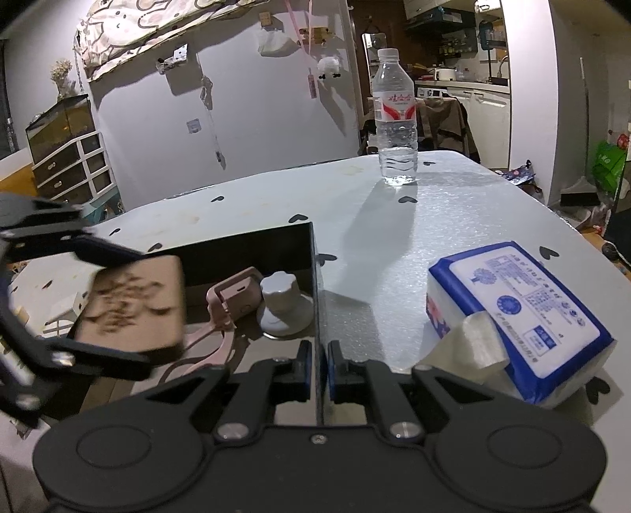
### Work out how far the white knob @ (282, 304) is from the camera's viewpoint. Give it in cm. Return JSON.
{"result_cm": 21.8}

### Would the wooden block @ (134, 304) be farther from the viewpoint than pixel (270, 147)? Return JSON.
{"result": false}

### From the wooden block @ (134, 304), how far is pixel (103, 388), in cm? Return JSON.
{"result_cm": 12.4}

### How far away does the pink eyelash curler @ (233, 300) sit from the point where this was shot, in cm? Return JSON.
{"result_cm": 22.4}

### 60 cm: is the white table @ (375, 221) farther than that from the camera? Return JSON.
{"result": false}

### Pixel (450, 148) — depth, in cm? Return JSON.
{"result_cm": 101.0}

